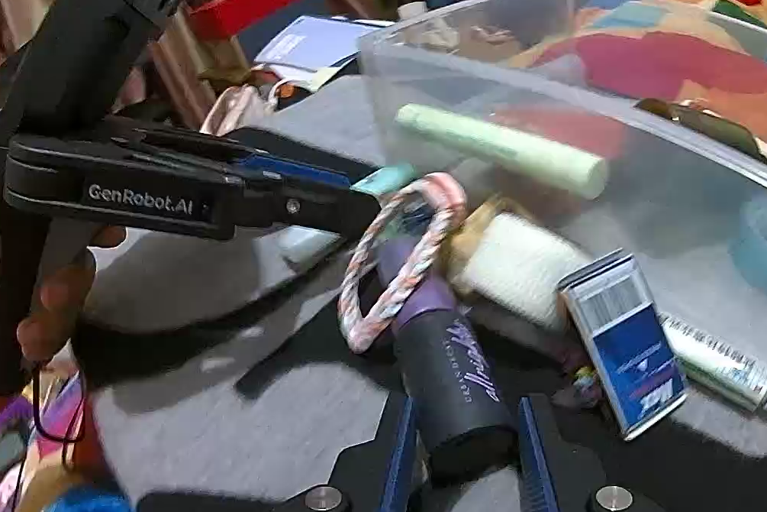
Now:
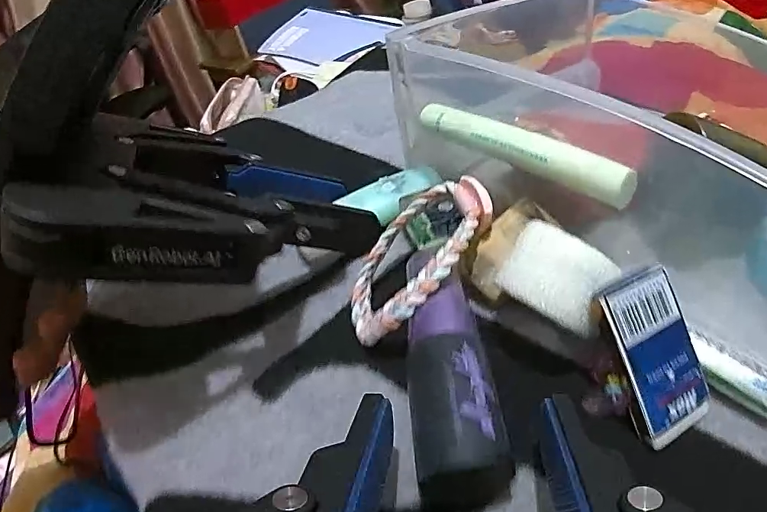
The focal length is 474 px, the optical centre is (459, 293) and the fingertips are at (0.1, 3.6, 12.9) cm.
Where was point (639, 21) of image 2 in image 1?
[629, 13]
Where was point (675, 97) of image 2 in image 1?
[665, 87]
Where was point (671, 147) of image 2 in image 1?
[641, 136]
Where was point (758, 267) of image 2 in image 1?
[743, 253]
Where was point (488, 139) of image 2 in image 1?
[461, 136]
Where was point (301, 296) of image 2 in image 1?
[281, 299]
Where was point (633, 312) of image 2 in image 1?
[598, 304]
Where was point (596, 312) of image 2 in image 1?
[561, 304]
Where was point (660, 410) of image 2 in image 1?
[632, 402]
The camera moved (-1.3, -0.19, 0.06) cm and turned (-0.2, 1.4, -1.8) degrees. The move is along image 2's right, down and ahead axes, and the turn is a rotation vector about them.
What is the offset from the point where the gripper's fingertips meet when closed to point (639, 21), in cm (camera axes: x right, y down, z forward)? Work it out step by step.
Same point in image 1: (629, 13)
Lens distortion: too large to triangulate
Depth by eye ≈ 23.9 cm
Right of the camera ≈ 10.9 cm
Down from the camera ≈ -16.5 cm
From the fingertips = (right, down, depth) − fingertips = (10.9, -16.5, 23.9) − (0.1, 3.6, 12.9) = (10.8, -20.1, 11.0) cm
Would the fingertips close on that exact spot? no
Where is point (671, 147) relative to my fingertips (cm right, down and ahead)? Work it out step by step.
Same point in image 1: (641, 136)
Lens distortion: too large to triangulate
Depth by eye ≈ 12.1 cm
Right of the camera ≈ 6.0 cm
Down from the camera ≈ -4.1 cm
From the fingertips = (right, down, depth) − fingertips = (6.0, -4.1, 12.1) − (0.1, 3.6, 12.9) = (5.9, -7.7, -0.8) cm
Would the fingertips close on that exact spot? no
